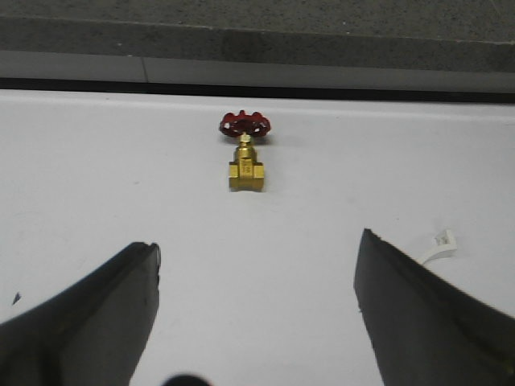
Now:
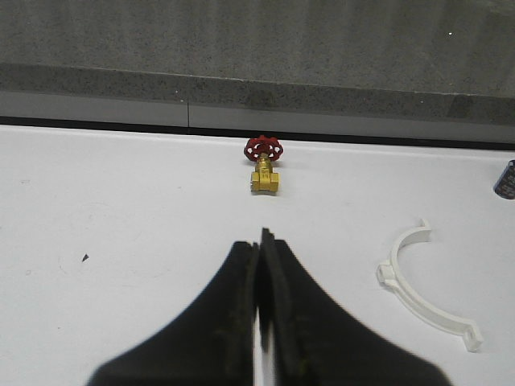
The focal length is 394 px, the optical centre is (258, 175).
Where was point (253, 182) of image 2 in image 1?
[231, 177]
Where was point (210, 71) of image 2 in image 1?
[165, 14]
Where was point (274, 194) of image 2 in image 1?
[259, 190]
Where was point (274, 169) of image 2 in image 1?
[260, 151]
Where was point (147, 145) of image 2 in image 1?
[92, 115]
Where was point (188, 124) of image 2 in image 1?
[146, 79]
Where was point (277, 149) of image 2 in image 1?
[263, 124]
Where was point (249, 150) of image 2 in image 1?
[227, 126]
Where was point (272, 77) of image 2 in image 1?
[255, 21]
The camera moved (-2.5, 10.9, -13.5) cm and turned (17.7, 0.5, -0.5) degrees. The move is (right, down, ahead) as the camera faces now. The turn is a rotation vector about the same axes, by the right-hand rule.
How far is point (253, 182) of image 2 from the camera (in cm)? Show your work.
Same point in image 1: (231, 177)
Lens distortion: small
Without the rotation = (231, 177) rotated by (-17.7, -0.5, 0.5) degrees = (225, 303)
Shift in y = 303 - 182 = 121 px
Pixels from centre = 303 - 175 = 128 px
Depth = (focal length · move down - pixels from centre · move ahead) / shift = (394 · 10.9 - 128 · (-13.5)) / 121 = (4294.6 - (-1728)) / 121 = 6022.6 / 121 = 49.8 cm
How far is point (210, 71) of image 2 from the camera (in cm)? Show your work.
Same point in image 1: (165, 14)
Lens distortion: small
Without the rotation = (165, 14) rotated by (-17.7, -0.5, 0.5) degrees = (169, 143)
Shift in y = 143 - 71 = 72 px
Pixels from centre = 143 - 175 = -32 px
Depth = (focal length · move down - pixels from centre · move ahead) / shift = (394 · 10.9 - (-32) · (-13.5)) / 72 = (4294.6 - 432) / 72 = 3862.6 / 72 = 53.6 cm
